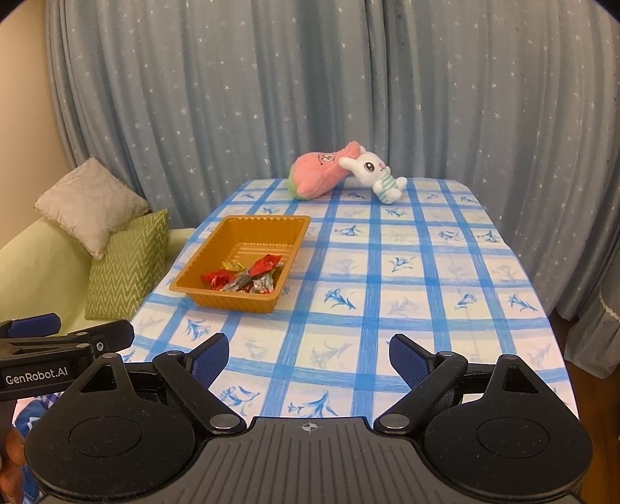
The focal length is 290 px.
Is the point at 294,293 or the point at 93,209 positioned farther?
the point at 93,209

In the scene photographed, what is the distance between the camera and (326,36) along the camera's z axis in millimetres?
742

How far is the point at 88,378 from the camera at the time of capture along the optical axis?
0.210ft

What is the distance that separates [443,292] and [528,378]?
46.2cm

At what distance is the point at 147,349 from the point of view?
0.445 meters

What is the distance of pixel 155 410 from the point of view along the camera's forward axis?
56mm

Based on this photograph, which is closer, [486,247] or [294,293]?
[294,293]

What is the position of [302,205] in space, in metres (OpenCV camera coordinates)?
(-0.019, -0.180, 0.821)

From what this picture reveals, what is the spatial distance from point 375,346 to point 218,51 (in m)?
1.048

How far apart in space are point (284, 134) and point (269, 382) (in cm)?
86.5

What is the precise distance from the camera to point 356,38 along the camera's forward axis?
2.199ft

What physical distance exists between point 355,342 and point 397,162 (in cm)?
75.0

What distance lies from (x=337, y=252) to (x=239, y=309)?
0.247 metres

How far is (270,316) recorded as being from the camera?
49.1cm

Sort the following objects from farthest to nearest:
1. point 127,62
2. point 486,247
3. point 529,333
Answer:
point 127,62 > point 486,247 > point 529,333

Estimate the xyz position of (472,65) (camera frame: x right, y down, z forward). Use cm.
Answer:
(54.9, -68.0, 67.4)

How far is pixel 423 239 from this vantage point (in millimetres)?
630

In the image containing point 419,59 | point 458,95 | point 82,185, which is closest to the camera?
point 419,59

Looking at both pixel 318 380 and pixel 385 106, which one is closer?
pixel 318 380

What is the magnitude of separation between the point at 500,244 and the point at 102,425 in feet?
2.412

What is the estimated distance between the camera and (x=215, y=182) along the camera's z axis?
1142 mm

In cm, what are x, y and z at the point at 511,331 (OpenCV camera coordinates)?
(33.9, 10.5, 39.1)

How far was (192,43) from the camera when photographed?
2.525 ft
